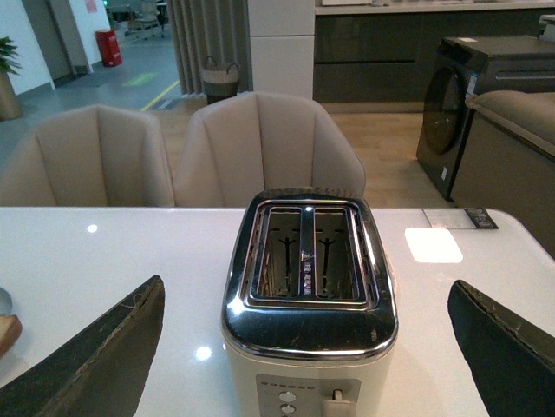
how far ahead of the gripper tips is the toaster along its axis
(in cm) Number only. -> 12.0
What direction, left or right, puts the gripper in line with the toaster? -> right
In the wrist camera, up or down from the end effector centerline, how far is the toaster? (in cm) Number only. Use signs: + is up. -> -14.7
